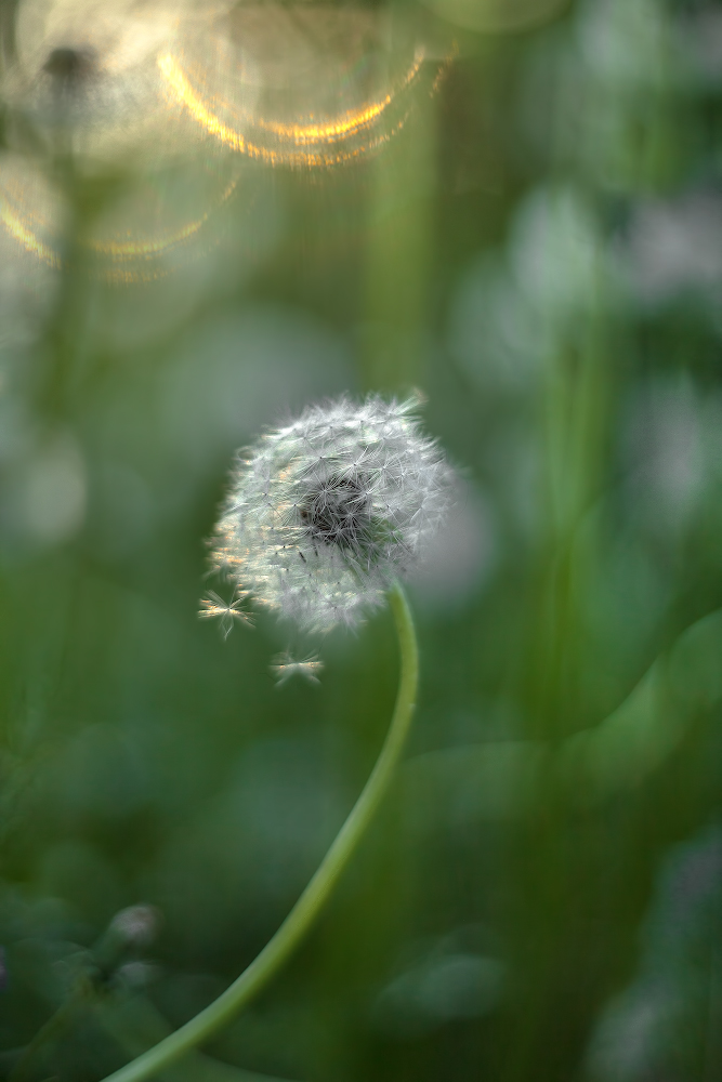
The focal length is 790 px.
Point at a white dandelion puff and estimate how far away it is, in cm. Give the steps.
Pixel: (331, 510)
Opposite edges: (238, 590), (418, 427)
Size in pixels = √((418 − 238)² + (590 − 427)²) = 243 px
Actual size ≈ 4.1 cm
Depth = focal length × actual size / size in pixels = 790 × 4.1 / 243 = 13.3 cm
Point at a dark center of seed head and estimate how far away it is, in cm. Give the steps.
Pixel: (338, 514)
Opposite edges: (317, 488), (366, 549)
Size in pixels = √((366 − 317)² + (549 − 488)²) = 78 px
Actual size ≈ 1.3 cm
Depth = focal length × actual size / size in pixels = 790 × 1.3 / 78 = 13.2 cm
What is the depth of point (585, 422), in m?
0.18
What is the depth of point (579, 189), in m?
0.19
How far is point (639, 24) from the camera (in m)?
0.18
